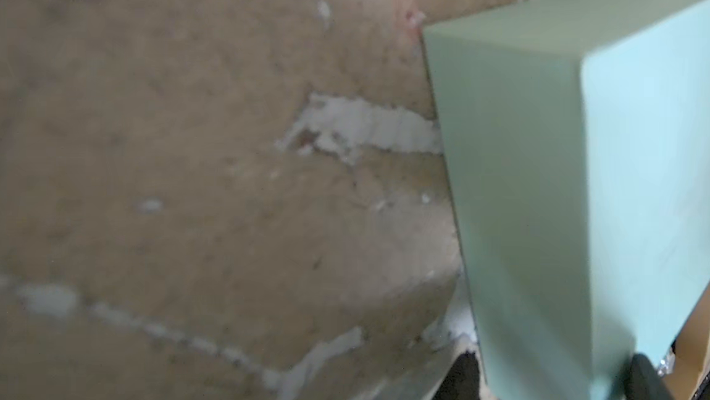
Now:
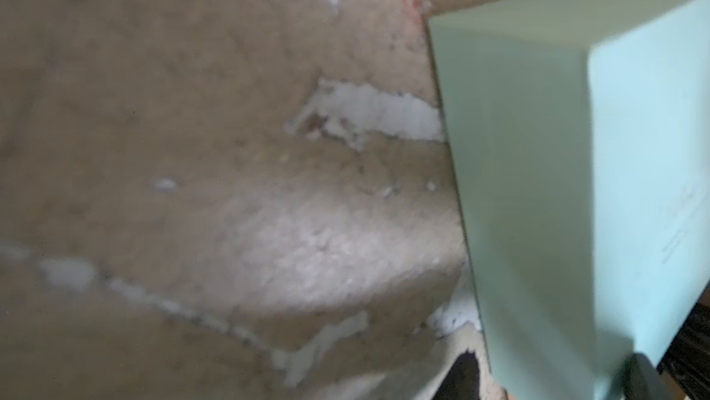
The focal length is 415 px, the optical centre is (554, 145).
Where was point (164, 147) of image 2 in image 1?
[150, 167]
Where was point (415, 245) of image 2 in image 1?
[409, 258]
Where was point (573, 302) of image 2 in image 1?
[570, 316]
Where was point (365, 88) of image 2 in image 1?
[358, 102]
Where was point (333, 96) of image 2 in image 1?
[324, 110]
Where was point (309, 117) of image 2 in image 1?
[300, 132]
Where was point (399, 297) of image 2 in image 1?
[393, 311]
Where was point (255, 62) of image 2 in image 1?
[244, 78]
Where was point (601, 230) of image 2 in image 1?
[597, 244]
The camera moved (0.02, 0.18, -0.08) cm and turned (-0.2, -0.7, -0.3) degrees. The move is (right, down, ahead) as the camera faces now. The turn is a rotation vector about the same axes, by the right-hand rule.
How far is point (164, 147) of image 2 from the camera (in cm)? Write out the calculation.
In image 1: (150, 167)
Lens distortion: small
Corrected for the turn = (150, 167) rotated by (0.2, 0.7, 0.3) degrees = (160, 163)
Parallax in y = 163 − 147 = 16 px
Pixels from centre = 163 − 145 = 18 px
Depth = (focal length × move down − pixels from centre × move ahead) ÷ parallax = (415 × 0.18 − 18 × (-0.08)) ÷ 16 = (74.7 − (-1.44)) ÷ 16 = 76.14 ÷ 16 = 4.8 cm
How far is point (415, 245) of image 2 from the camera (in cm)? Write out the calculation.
In image 1: (409, 258)
Lens distortion: small
Corrected for the turn = (409, 258) rotated by (0.2, 0.7, 0.3) degrees = (414, 255)
Parallax in y = 255 − 245 = 10 px
Pixels from centre = 255 − 145 = 110 px
Depth = (focal length × move down − pixels from centre × move ahead) ÷ parallax = (415 × 0.18 − 110 × (-0.08)) ÷ 10 = (74.7 − (-8.8)) ÷ 10 = 83.5 ÷ 10 = 8.3 cm
